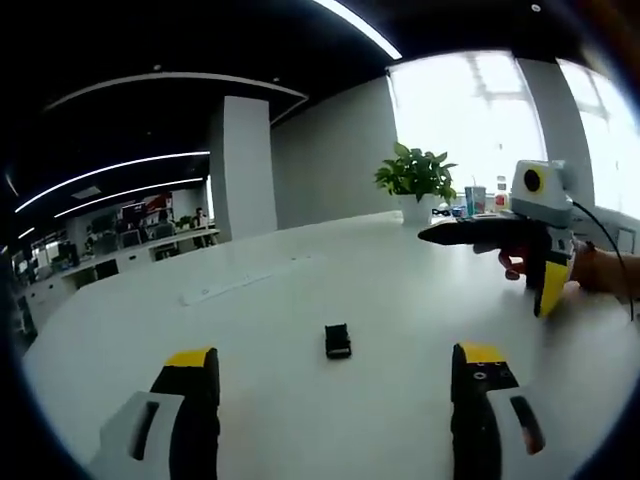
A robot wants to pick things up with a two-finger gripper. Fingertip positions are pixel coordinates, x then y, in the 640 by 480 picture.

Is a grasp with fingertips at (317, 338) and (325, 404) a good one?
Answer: No

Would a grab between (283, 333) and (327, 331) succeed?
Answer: No

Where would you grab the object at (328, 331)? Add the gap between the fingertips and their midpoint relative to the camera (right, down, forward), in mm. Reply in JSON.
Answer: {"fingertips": [[313, 343], [362, 339]], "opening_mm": 43, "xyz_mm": [7, 78, 172]}

